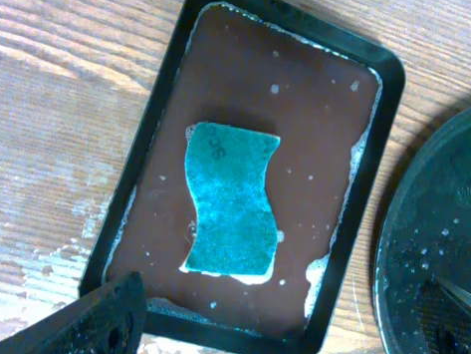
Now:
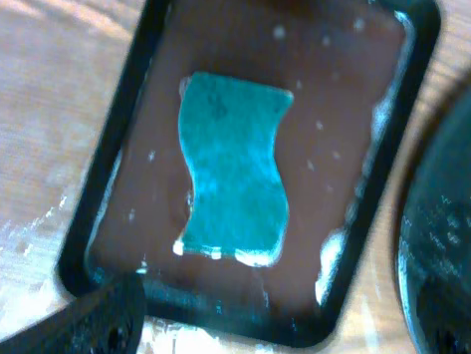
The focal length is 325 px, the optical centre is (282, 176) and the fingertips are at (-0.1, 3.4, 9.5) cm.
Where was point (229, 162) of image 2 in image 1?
[227, 195]
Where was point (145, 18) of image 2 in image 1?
[160, 78]
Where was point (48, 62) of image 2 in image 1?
[78, 113]
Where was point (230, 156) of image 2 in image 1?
[228, 189]
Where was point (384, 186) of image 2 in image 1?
[363, 214]
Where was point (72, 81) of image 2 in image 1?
[97, 128]
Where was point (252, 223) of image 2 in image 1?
[247, 247]
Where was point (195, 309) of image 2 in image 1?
[197, 325]
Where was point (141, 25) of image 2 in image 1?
[157, 84]
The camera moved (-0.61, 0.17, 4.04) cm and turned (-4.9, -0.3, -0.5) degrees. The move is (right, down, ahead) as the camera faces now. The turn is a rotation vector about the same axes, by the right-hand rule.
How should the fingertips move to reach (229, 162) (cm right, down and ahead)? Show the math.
Same point in image 1: (227, 195)
Lens distortion: small
Without the rotation = (227, 195) rotated by (4.9, 0.3, 0.5) degrees = (229, 167)
Disparity in y = 167 − 162 = 5 px, too small to triangulate
Estimated depth ≈ 21.7 cm
Right of the camera = (x − centre x) × depth ÷ focal length = (229 − 282) × 21.7 ÷ 325 = -3.5 cm
Down from the camera = (y − centre y) × depth ÷ focal length = (162 − 176) × 21.7 ÷ 325 = -0.9 cm
From the fingertips = (right, down, depth) − fingertips = (-3.5, -0.9, 21.7) − (-0.1, 3.4, 9.5) = (-3.4, -4.3, 12.2) cm
Between the fingers? no
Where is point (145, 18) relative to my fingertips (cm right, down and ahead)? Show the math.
Same point in image 1: (160, 78)
Lens distortion: small
Without the rotation = (160, 78) rotated by (4.9, 0.3, 0.5) degrees = (159, 46)
Disparity in y = 46 − 18 = 28 px
Pixels from centre = 46 − 176 = -130 px
Depth = (focal length × move down − pixels from centre × move ahead) ÷ disparity = (325 × 0.17 − (-130) × 4.04) ÷ 28 = (55.25 − (-525.2)) ÷ 28 = 580.45 ÷ 28 = 20.7 cm
Right of the camera ≈ -8.8 cm
Down from the camera ≈ -10.2 cm
From the fingertips = (right, down, depth) − fingertips = (-8.8, -10.2, 20.7) − (-0.1, 3.4, 9.5) = (-8.7, -13.6, 11.2) cm
Between the fingers? no
